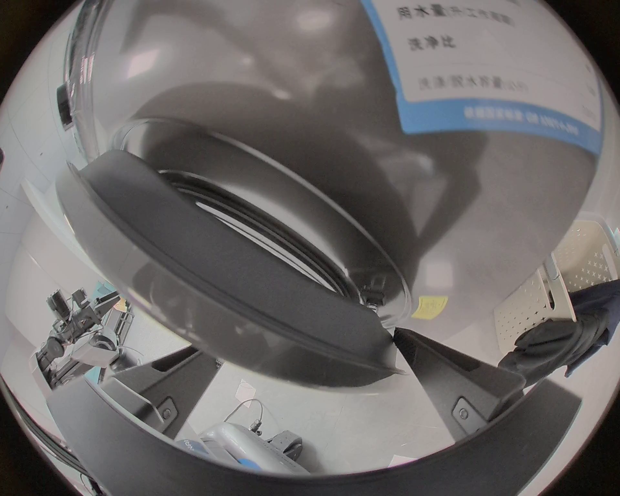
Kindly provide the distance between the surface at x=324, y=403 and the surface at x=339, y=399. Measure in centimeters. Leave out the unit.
5.5
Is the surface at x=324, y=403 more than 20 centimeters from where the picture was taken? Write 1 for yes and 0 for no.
1
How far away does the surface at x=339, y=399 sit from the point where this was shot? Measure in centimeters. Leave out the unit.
43.0
